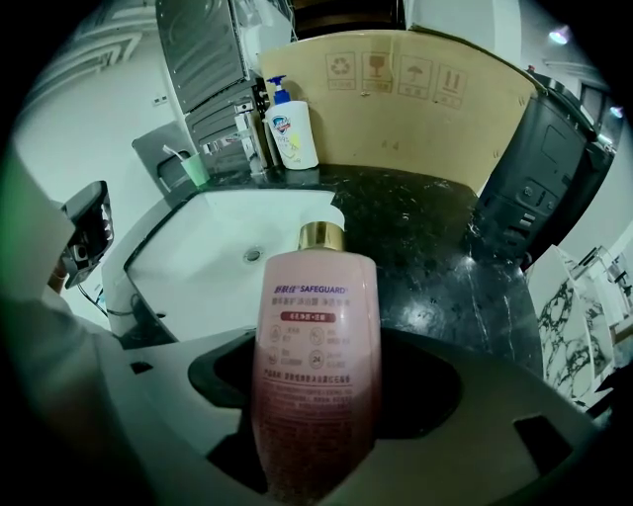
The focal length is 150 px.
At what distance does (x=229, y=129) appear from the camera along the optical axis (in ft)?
1.685

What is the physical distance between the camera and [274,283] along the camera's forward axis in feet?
0.233

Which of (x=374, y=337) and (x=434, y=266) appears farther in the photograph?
(x=434, y=266)

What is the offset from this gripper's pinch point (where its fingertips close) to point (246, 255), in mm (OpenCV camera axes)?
(-182, -54, 266)

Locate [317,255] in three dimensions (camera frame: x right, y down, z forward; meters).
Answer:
(0.000, 0.000, 0.073)

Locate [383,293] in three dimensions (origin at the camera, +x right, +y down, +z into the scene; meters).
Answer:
(0.063, 0.036, 0.136)

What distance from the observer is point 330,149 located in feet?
0.942

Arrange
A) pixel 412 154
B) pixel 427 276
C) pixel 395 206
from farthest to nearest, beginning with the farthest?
pixel 412 154, pixel 395 206, pixel 427 276

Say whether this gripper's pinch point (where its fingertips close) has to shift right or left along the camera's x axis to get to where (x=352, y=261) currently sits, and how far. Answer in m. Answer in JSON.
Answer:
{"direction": "right", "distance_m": 0.024}

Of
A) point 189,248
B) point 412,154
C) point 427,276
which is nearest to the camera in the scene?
point 427,276

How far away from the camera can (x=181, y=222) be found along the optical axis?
1.115ft

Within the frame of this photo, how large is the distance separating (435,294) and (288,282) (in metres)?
0.145

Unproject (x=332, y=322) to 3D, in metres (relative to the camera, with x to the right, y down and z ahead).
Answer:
(0.006, 0.028, 0.060)

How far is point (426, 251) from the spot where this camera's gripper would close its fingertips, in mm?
155

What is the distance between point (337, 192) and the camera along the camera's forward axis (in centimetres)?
24.6

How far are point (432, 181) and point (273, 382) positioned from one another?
381mm

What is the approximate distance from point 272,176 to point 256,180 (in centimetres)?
4.1

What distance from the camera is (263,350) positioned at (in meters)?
0.061

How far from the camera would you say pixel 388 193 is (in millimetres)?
230

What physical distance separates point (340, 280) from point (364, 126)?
0.312 m

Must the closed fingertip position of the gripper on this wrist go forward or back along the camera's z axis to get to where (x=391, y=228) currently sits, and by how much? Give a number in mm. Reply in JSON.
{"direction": "forward", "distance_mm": 76}

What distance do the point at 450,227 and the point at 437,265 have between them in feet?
0.262

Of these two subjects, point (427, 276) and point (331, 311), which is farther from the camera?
point (427, 276)

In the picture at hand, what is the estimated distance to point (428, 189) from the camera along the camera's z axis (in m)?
0.229

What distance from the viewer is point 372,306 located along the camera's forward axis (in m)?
0.069

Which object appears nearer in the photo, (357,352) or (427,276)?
(357,352)

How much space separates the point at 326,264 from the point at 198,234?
19.23 inches
